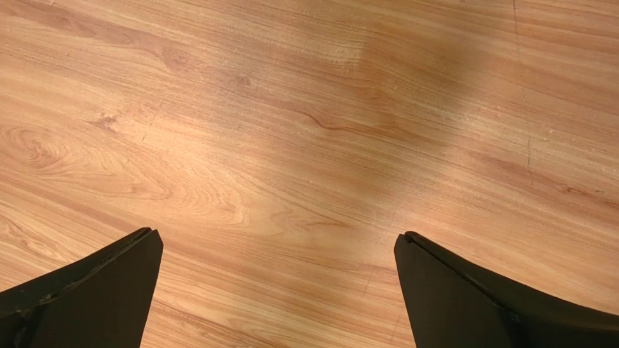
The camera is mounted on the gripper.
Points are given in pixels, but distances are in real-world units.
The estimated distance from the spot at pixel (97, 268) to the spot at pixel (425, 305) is 9.1 centimetres.
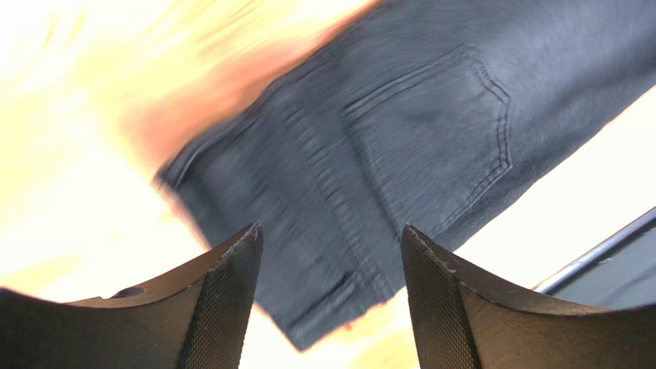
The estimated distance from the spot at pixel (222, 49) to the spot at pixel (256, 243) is 13.3 centimetres.
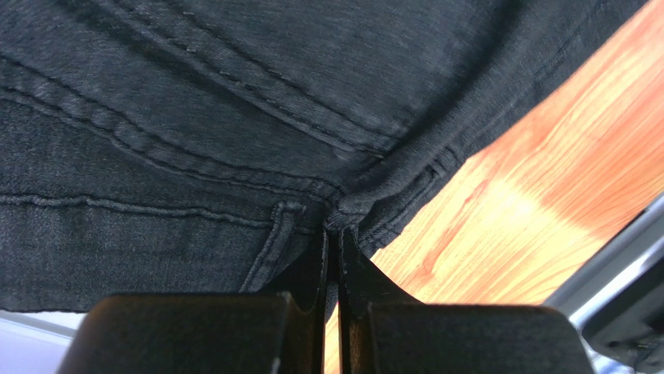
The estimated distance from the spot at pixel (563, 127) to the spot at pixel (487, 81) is 4.8 centimetres.
